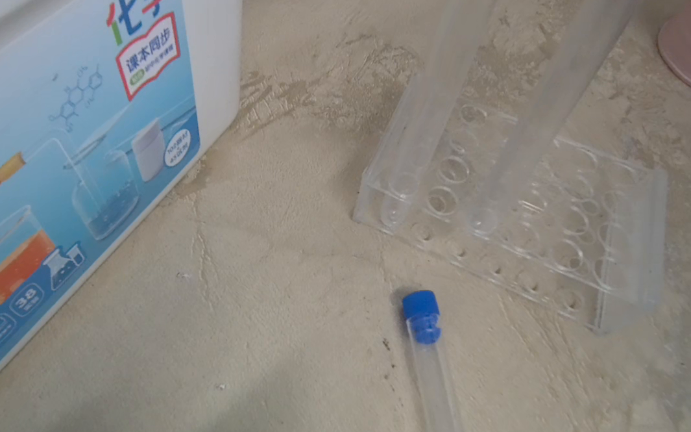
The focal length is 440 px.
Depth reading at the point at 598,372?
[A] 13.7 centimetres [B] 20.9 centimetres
B
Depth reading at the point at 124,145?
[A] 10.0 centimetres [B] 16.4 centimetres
B
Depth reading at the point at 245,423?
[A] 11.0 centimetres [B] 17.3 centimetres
B
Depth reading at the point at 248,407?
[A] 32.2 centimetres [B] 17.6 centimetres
B
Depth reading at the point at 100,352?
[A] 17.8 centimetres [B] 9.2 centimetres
A
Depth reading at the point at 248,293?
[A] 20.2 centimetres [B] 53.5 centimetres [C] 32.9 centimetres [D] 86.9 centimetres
A
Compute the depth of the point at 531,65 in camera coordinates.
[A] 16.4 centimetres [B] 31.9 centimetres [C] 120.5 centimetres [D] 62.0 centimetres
B
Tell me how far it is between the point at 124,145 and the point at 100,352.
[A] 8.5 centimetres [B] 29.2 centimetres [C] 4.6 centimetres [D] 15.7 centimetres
A
